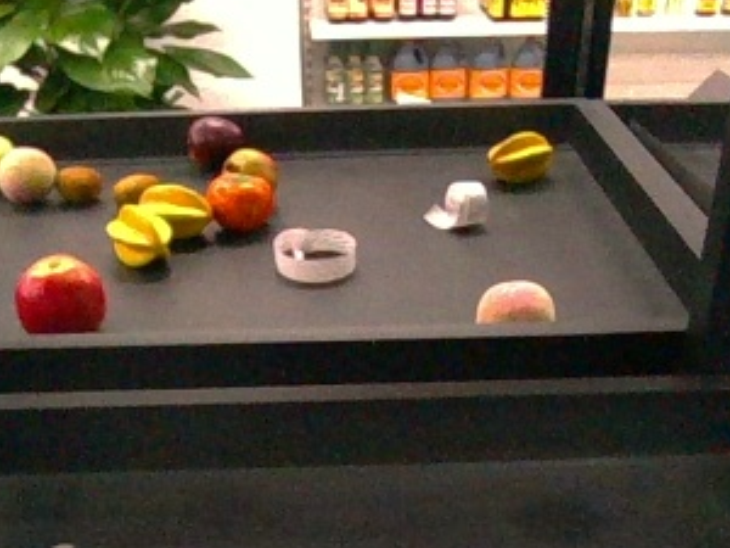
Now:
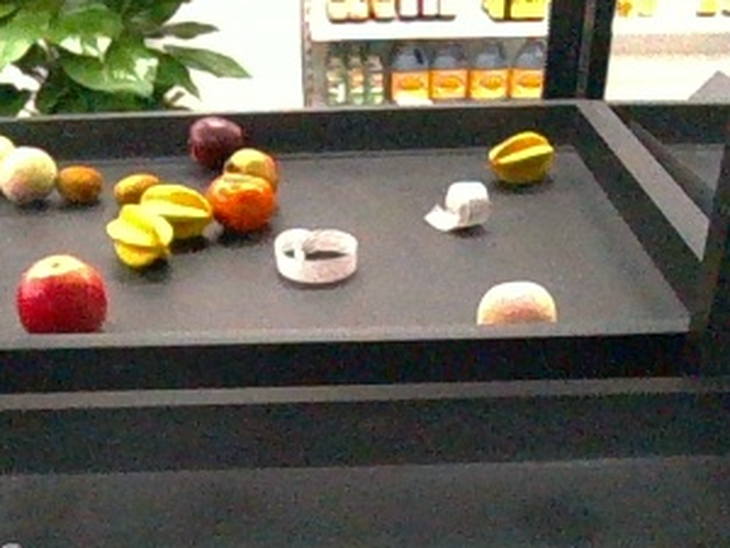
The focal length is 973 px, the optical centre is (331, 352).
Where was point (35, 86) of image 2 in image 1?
[34, 86]
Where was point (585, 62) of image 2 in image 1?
[584, 60]
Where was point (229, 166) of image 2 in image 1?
[228, 166]
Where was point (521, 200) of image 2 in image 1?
[520, 199]
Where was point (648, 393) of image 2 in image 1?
[647, 392]
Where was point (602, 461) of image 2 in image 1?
[601, 460]
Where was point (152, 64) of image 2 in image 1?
[151, 64]
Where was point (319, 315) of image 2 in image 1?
[319, 314]
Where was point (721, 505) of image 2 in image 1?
[720, 503]
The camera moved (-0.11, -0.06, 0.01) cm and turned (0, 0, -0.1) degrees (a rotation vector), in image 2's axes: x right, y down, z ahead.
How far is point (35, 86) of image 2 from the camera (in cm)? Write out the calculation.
Match in image 1: (34, 86)
Lens distortion: small
Without the rotation = (34, 86) rotated by (0, 0, 0.1) degrees = (34, 85)
Parallax in x = 34 - 35 = -1 px, too small to triangulate
Estimated depth: about 227.8 cm
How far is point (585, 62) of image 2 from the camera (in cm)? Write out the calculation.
Match in image 1: (584, 60)
Lens distortion: small
Without the rotation = (584, 60) rotated by (0, 0, 0.1) degrees = (585, 60)
Parallax in y = 60 - 62 = -2 px, too small to triangulate
Estimated depth: about 173.2 cm
